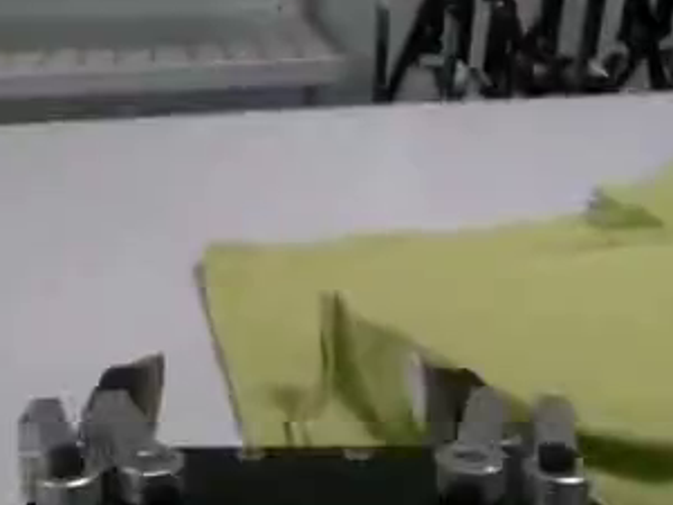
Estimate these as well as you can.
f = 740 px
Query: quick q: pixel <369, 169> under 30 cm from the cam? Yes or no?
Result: No
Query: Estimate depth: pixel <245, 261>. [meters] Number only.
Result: 0.443
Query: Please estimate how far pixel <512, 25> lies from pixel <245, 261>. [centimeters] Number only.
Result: 90.6
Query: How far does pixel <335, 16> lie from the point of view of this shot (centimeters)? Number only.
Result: 121.6
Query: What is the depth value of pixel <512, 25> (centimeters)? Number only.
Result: 120.1
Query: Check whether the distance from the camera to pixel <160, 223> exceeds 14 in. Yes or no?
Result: Yes
